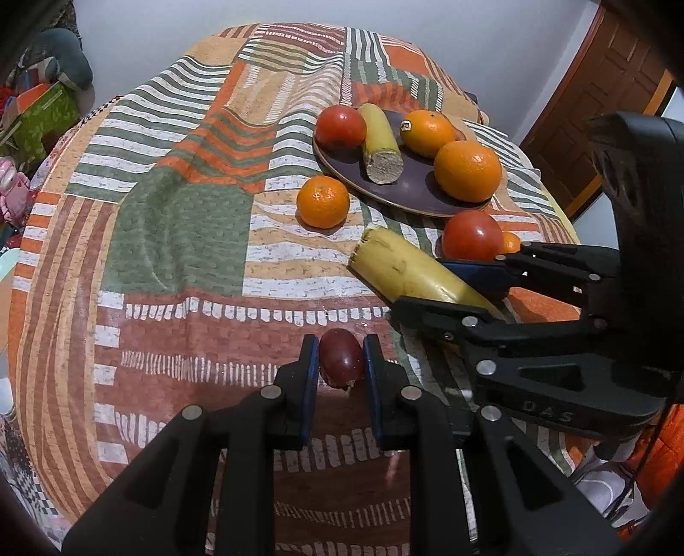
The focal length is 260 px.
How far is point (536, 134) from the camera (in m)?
1.471
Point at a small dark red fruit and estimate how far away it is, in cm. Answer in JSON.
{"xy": [340, 353], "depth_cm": 11.1}
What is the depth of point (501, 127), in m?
1.598
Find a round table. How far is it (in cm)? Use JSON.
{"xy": [180, 223], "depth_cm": 15.1}
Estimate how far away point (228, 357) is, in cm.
11.7
